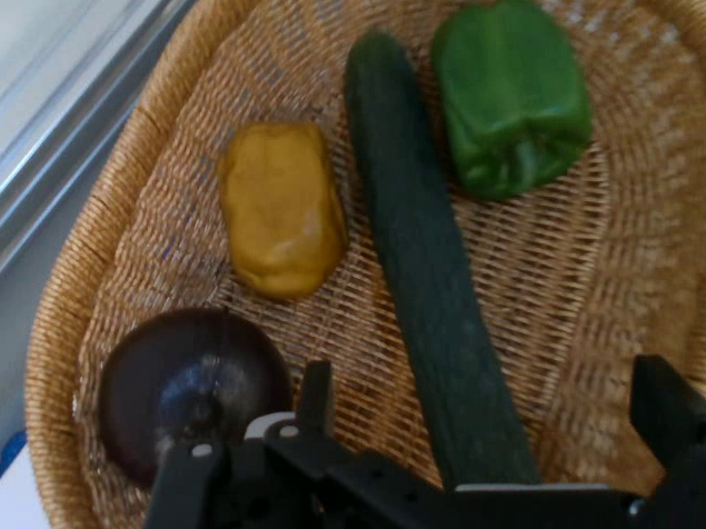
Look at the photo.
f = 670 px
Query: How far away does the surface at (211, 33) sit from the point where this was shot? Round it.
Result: 33 centimeters
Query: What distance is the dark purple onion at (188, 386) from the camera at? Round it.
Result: 27 centimeters
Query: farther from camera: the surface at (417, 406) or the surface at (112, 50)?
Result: the surface at (112, 50)
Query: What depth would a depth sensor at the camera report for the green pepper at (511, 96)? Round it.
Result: 29 centimeters
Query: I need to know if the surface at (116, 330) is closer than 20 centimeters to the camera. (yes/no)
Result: no
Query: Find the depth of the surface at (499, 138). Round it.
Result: 30 centimeters
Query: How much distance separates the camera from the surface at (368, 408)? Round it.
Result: 32 centimeters
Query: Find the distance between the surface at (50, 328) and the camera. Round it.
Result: 29 centimeters
